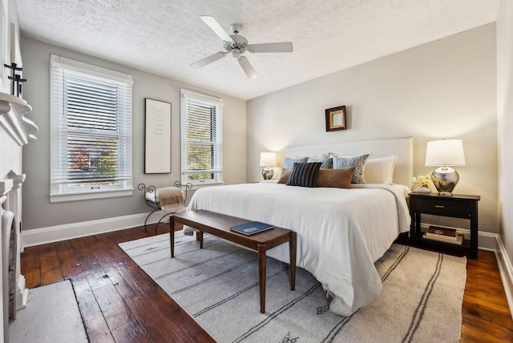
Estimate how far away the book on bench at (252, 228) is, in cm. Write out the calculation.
Opposite edges: (230, 229), (274, 226)
Physical size ≈ 34.3 cm
Size in pixels = sqrt((274 - 230)^2 + (229 - 226)^2) = 44 px
Focal length ≈ 230 px
Distance = focal length * physical size / size in pixels = 230 * 34.3 / 44 = 179.3 cm
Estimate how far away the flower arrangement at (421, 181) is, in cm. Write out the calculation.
Opposite edges: (412, 179), (430, 181)
Physical size ≈ 22.4 cm
Size in pixels = sqrt((430 - 412)^2 + (181 - 179)^2) = 18 px
Distance = focal length * physical size / size in pixels = 230 * 22.4 / 18 = 286.2 cm
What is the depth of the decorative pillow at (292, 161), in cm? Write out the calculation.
Opposite edges: (283, 161), (307, 161)
Physical size ≈ 36.3 cm
Size in pixels = 307 - 283 = 24 px
Distance = focal length * physical size / size in pixels = 230 * 36.3 / 24 = 347.9 cm
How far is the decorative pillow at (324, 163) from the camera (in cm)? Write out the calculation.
Opposite edges: (307, 162), (332, 163)
Physical size ≈ 35.3 cm
Size in pixels = sqrt((332 - 307)^2 + (163 - 162)^2) = 25 px
Distance = focal length * physical size / size in pixels = 230 * 35.3 / 25 = 324.8 cm
